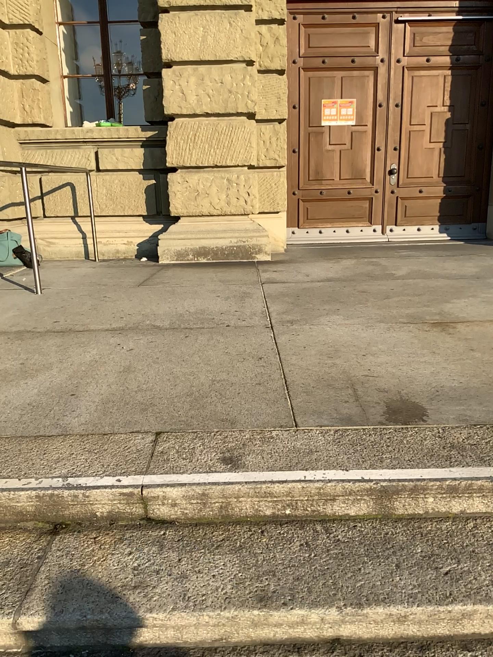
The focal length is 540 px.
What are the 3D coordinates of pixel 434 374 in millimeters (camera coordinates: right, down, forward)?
(798, 226, 2305)

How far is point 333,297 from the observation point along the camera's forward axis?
12.5 ft

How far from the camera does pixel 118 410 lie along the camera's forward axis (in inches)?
79.4

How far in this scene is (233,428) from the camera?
1859 millimetres

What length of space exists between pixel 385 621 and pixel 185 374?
51.8 inches

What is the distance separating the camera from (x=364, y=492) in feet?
5.15

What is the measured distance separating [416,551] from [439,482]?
0.73 ft

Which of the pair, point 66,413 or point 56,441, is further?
point 66,413

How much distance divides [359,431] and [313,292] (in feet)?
7.42

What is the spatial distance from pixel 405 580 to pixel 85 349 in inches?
76.6

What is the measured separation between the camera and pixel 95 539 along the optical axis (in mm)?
1501

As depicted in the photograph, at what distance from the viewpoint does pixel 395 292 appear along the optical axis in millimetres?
3887

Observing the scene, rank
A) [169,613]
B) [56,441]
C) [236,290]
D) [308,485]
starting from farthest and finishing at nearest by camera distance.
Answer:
1. [236,290]
2. [56,441]
3. [308,485]
4. [169,613]

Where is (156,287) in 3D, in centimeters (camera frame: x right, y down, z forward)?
(-71, -27, 433)

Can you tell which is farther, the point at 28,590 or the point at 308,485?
the point at 308,485

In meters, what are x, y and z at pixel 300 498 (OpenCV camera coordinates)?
(0.16, 0.51, 1.57)

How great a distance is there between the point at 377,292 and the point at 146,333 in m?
1.76

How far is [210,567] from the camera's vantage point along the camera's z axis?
4.54 ft

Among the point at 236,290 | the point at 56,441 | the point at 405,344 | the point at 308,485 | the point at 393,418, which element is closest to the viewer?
the point at 308,485

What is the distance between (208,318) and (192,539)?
194 cm

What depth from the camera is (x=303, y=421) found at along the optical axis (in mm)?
1905

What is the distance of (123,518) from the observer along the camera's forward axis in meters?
1.59
